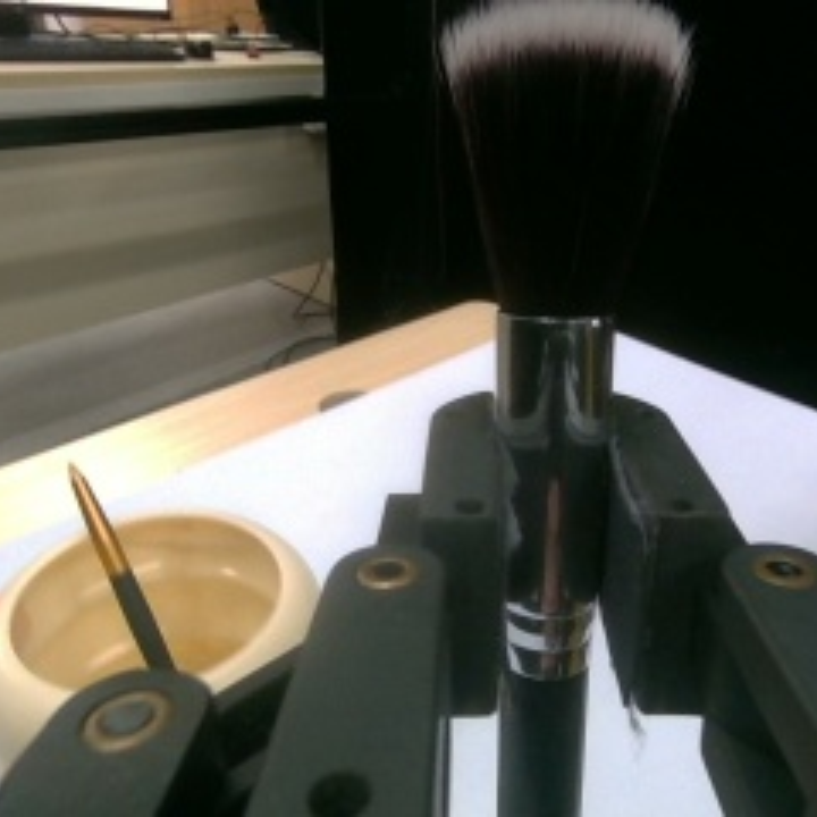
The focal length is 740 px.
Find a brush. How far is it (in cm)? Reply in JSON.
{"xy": [566, 69], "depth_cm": 7.4}
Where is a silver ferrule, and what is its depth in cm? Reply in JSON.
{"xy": [556, 348], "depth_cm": 8.3}
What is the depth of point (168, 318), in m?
1.89
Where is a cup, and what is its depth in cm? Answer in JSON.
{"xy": [229, 587], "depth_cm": 26.6}
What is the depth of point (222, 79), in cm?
148.2
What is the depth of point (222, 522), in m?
0.26
